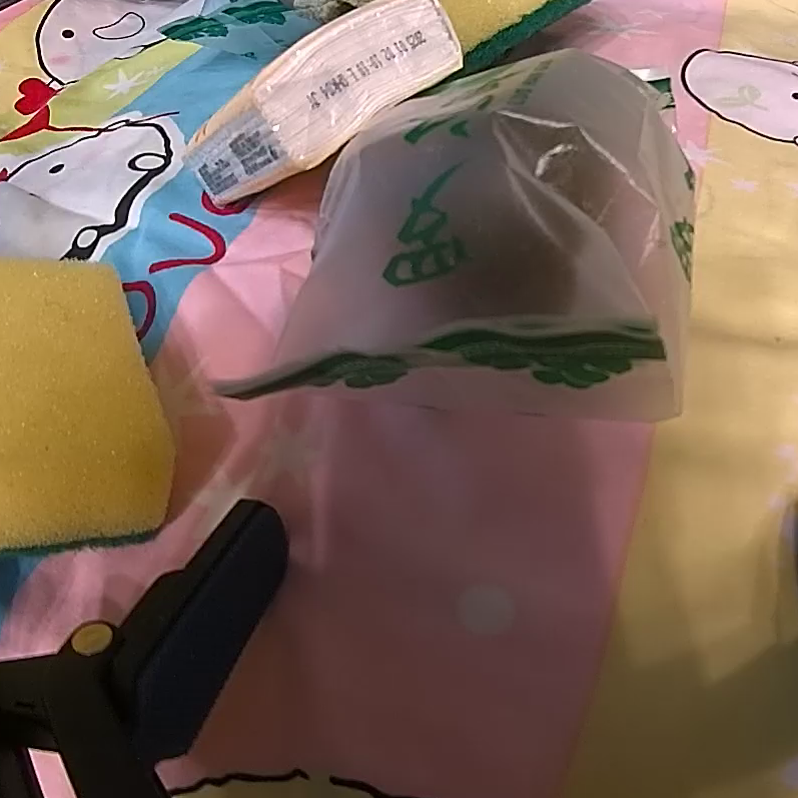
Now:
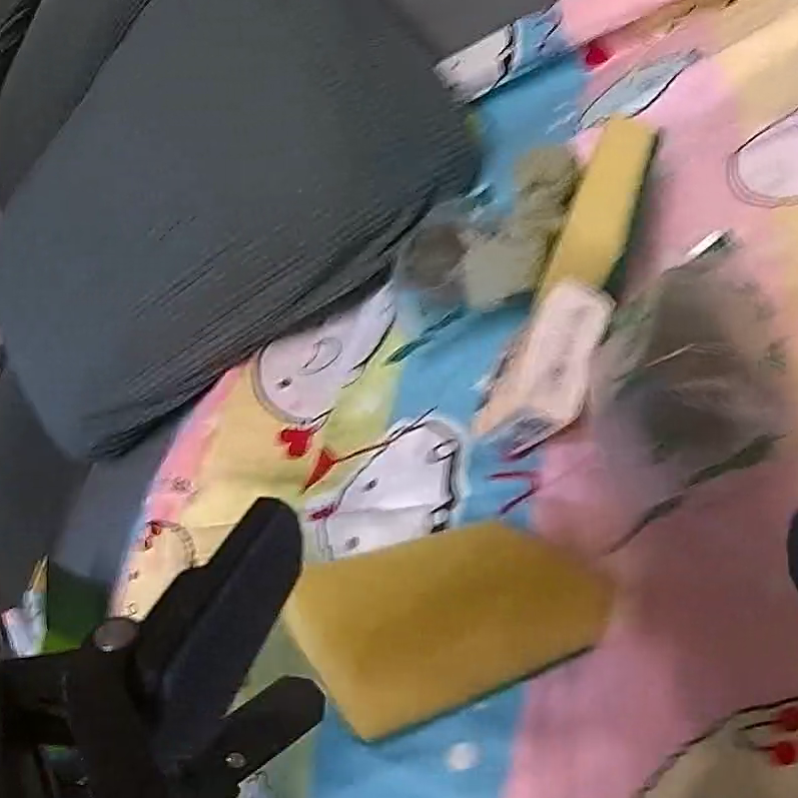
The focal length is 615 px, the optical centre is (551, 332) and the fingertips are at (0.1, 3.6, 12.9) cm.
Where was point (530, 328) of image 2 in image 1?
[337, 23]
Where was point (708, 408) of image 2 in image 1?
[548, 235]
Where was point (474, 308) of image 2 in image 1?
[296, 8]
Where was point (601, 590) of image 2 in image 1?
[179, 445]
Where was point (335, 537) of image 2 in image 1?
out of view
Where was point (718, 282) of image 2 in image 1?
[649, 99]
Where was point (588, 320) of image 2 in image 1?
[420, 56]
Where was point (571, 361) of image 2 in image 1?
[358, 86]
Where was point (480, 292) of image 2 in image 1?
out of view
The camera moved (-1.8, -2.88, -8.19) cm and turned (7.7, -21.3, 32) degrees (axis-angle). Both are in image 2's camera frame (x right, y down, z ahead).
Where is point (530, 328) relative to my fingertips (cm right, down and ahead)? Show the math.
In image 1: (337, 23)
Lens distortion: too large to triangulate
Depth ≈ 22.1 cm
Right of the camera = (x - centre x) · depth / focal length = (530 - 551) · 22.1 / 615 = -0.8 cm
Down from the camera = (y - centre y) · depth / focal length = (328 - 332) · 22.1 / 615 = -0.1 cm
From the fingertips = (right, down, depth) - fingertips = (-0.8, -0.1, 22.1) - (0.1, 3.6, 12.9) = (-0.9, -3.7, 9.2) cm
Between the fingers? no
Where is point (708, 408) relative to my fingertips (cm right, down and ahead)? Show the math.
In image 1: (548, 235)
Lens distortion: small
With the camera's turn undone = (548, 235) rotated by (-7.7, 21.3, -32) degrees = (742, 264)
Shift in y = 264 - 408 = -144 px
Pixels from centre = 264 - 332 = -68 px
Depth = (focal length · move down - pixels from centre · move ahead) / shift = (615 · (-2.88) - (-68) · (-8.19)) / (-144) = (-1771.2 - 556.92) / (-144) = -2328.12 / (-144) = 16.2 cm
Right of the camera ≈ 4.3 cm
Down from the camera ≈ 2.0 cm
From the fingertips = (right, down, depth) - fingertips = (4.3, 2.0, 16.2) - (0.1, 3.6, 12.9) = (4.2, -1.6, 3.3) cm
Between the fingers? no
